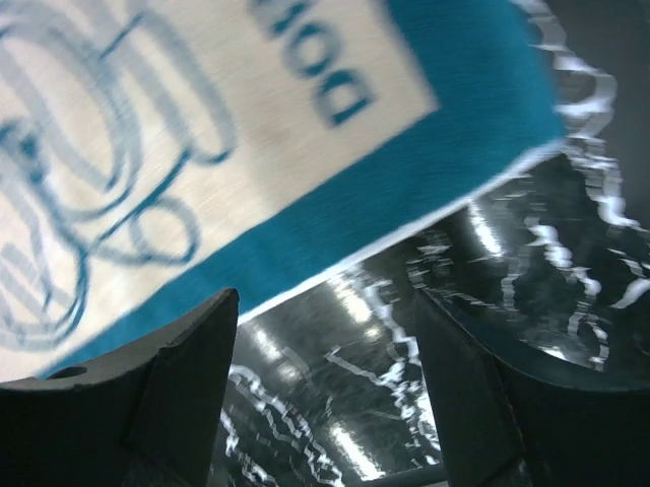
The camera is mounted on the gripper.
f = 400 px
(1) Please report the distance between the lens and the point at (385, 439).
A) 0.520 metres
B) 0.098 metres
C) 0.298 metres
D) 0.171 metres
Solution: C
(2) For the point at (123, 443) and the point at (291, 200), whose distance to the camera is larger?
A) the point at (291, 200)
B) the point at (123, 443)
Solution: A
(3) Which has the larger depth value, the point at (451, 42) or the point at (415, 262)?
A) the point at (415, 262)
B) the point at (451, 42)
Solution: A
(4) Any idea how far the point at (451, 42) is from the point at (123, 443)?
A) 0.199 metres
B) 0.286 metres
Solution: A
(5) Give me the range from the camera to the point at (144, 143).
A) 0.070 metres
B) 0.038 metres
C) 0.237 metres
D) 0.129 metres
Solution: C
(6) What is the depth value of the point at (293, 166)?
A) 0.403 metres
B) 0.223 metres
Solution: B
